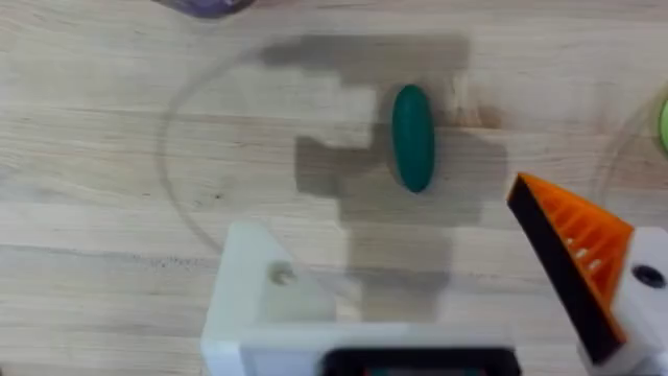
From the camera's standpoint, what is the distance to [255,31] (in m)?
0.338

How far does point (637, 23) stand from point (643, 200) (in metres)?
0.151

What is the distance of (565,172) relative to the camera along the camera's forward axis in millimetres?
338

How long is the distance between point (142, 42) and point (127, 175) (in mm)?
123

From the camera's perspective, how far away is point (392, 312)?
14.26 inches

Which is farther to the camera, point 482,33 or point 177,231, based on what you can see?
point 177,231

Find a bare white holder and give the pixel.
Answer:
(252, 298)

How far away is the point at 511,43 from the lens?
0.328 metres

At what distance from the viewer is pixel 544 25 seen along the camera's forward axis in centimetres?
32.5

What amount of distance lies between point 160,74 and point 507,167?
326mm

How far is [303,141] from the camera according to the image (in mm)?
346

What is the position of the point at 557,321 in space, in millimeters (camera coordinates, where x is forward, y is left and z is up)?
(355, -212, -121)

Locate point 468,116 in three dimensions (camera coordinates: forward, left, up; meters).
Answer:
(0.336, -0.121, 0.067)

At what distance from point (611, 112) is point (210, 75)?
1.164 feet

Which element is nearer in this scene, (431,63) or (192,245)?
(431,63)

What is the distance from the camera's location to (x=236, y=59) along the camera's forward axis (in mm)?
341

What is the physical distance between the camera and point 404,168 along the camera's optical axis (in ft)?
1.028

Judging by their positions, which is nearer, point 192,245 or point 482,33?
point 482,33
